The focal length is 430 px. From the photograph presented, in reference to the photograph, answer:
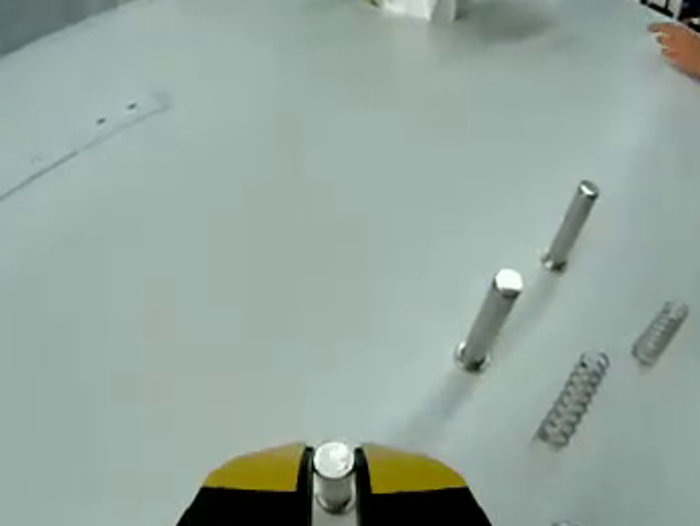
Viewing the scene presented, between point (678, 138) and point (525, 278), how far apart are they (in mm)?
346

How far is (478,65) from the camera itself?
0.435m

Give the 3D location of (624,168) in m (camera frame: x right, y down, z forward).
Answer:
(0.239, -0.081, 0.311)

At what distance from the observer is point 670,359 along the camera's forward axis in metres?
0.190

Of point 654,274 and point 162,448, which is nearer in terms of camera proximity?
point 162,448

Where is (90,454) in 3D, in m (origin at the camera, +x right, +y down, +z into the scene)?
(-0.116, 0.087, 0.154)

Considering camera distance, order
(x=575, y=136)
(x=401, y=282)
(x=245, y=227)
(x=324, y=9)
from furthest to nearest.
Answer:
(x=324, y=9) > (x=575, y=136) > (x=245, y=227) > (x=401, y=282)

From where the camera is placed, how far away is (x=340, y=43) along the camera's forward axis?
0.469 metres

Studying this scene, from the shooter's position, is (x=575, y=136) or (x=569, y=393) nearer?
(x=569, y=393)

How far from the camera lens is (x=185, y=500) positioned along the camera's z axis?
146 millimetres

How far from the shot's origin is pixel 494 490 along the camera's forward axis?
15.2cm

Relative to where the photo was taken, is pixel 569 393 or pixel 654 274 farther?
pixel 654 274

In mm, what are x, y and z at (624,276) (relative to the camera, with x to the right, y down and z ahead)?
(173, 8, 231)

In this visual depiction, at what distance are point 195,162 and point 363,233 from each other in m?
0.143

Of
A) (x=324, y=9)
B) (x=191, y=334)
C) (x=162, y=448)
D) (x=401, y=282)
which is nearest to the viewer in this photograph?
(x=162, y=448)

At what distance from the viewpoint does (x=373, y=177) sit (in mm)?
286

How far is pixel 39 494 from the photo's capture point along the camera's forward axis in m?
0.136

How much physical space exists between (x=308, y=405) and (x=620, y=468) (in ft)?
0.492

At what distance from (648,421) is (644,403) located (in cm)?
1.0

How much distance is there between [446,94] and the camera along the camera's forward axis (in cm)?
37.8

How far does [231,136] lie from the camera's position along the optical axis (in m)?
0.321

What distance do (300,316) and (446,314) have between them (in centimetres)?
7.3

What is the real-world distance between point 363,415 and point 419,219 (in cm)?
12.9
